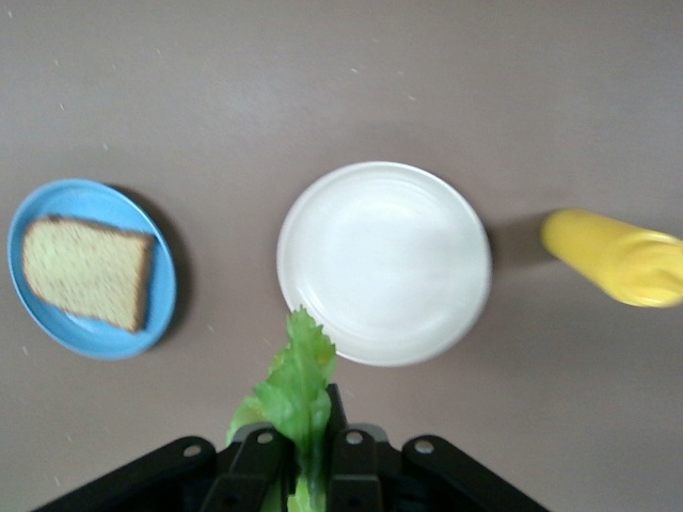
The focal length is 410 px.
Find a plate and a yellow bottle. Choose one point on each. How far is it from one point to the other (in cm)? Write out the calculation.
Plate: at (385, 253), depth: about 41.5 cm
Yellow bottle: at (634, 261), depth: about 23.9 cm
Offset across the image: about 12.8 cm
Depth offset = 41.5 - 23.9 = 17.6 cm
Distance = sqrt(offset across the image^2 + depth offset^2) = sqrt(12.8^2 + 17.6^2) = 21.8 cm
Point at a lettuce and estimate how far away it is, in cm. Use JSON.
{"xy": [292, 399], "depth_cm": 12.6}
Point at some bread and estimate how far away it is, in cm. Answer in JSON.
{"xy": [86, 267], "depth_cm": 45.0}
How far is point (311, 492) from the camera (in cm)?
11.8
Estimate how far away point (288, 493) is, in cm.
11.8
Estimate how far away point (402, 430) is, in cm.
46.6
